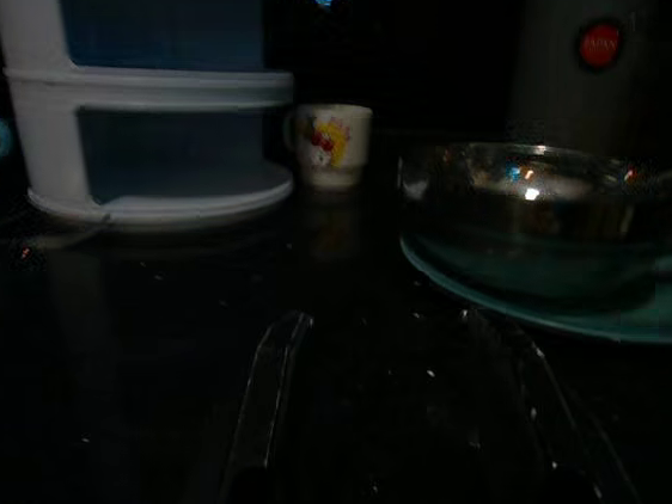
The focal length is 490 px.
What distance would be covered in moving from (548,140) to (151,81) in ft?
1.244

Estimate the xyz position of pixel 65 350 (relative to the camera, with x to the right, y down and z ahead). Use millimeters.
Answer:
(-130, 47, 240)

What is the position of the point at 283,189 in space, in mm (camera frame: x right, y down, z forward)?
(-49, -60, 466)

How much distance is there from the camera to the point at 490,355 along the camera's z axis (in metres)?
0.091

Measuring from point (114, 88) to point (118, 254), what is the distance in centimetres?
11.6

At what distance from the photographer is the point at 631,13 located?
0.440 metres

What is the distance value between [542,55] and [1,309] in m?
0.492

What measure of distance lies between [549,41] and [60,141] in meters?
0.442

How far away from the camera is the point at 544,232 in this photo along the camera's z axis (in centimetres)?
24.4

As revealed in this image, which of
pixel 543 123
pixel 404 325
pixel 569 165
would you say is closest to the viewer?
pixel 404 325

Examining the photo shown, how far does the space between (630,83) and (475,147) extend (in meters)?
0.224

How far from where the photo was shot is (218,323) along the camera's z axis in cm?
26.8

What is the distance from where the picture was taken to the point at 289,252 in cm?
36.4

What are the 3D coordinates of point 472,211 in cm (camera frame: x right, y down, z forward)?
(7.3, -2.1, 25.6)

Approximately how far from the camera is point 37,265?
0.324m

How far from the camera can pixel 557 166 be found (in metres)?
0.354

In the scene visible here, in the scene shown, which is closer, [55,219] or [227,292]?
[227,292]

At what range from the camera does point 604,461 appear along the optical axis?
0.066 m

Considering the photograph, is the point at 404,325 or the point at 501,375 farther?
the point at 404,325

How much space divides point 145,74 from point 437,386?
11.50 inches

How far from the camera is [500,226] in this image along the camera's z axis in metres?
0.251

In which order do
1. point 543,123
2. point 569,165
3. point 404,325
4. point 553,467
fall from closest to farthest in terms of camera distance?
point 553,467 → point 404,325 → point 569,165 → point 543,123
